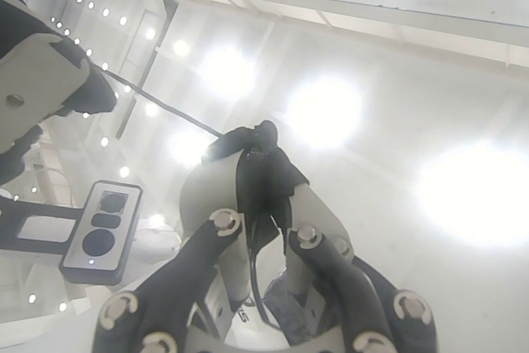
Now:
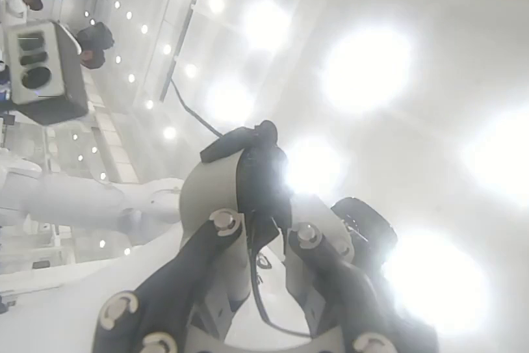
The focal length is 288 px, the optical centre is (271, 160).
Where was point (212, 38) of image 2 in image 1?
[176, 79]
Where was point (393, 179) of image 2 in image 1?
[351, 219]
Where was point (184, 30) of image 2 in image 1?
[147, 70]
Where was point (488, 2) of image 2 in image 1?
[423, 63]
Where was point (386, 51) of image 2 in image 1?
[340, 99]
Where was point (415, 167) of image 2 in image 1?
[371, 206]
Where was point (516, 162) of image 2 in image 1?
[457, 202]
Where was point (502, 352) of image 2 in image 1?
out of view
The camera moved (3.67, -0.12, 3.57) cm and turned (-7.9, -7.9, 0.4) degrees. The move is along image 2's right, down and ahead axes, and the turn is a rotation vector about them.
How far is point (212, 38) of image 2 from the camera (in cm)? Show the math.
In image 1: (176, 79)
Lens distortion: small
With the camera's turn undone = (176, 79) rotated by (7.9, 7.9, -0.4) degrees = (214, 38)
Disparity in x = 214 - 212 = 2 px, too small to triangulate
Depth by eye: about 568.6 cm
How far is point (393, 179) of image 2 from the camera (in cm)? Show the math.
In image 1: (351, 219)
Lens distortion: small
With the camera's turn undone = (351, 219) rotated by (7.9, 7.9, -0.4) degrees = (394, 180)
Disparity in x = 394 - 393 = 1 px, too small to triangulate
Depth by eye: about 415.7 cm
